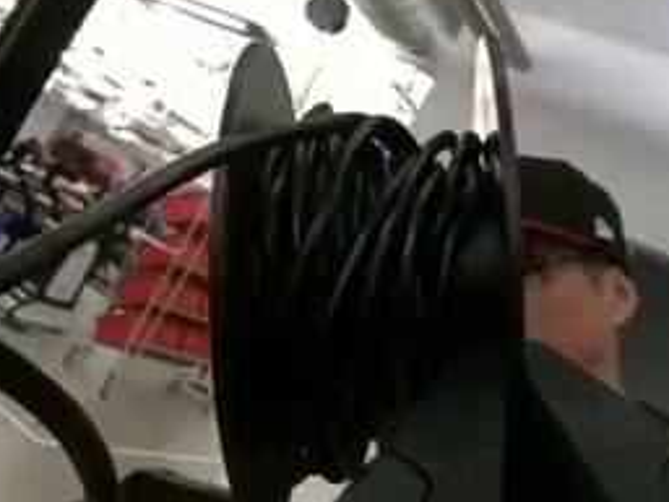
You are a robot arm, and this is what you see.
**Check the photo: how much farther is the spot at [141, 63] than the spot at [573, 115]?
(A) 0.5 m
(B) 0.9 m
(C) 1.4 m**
C

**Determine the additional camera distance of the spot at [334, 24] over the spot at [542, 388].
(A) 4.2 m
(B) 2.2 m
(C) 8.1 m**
A

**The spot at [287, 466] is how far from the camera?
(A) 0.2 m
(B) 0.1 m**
B

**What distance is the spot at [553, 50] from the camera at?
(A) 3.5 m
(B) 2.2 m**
A

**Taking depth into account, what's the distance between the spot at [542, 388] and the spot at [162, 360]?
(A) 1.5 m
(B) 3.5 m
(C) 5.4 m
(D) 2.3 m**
C

